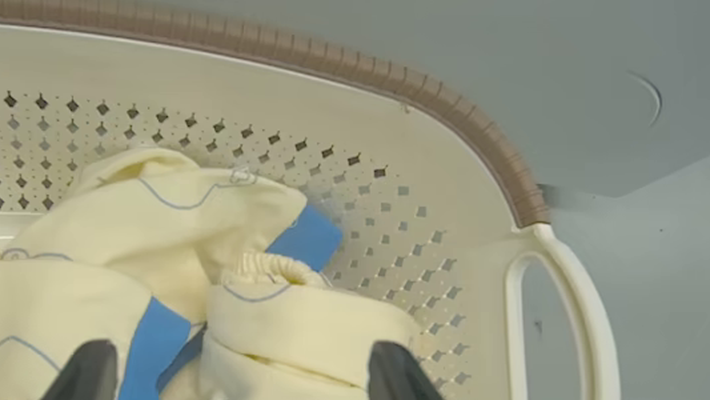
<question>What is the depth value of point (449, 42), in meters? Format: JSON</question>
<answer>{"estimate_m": 0.290}</answer>
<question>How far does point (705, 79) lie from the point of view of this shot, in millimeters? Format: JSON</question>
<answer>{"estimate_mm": 319}</answer>
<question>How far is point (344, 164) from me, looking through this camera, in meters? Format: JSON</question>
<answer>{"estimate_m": 0.299}</answer>
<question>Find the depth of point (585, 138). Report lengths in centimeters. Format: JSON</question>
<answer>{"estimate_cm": 36.7}</answer>
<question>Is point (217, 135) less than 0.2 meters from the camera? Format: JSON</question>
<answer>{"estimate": false}</answer>
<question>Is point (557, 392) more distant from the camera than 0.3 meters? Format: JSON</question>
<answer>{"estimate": true}</answer>
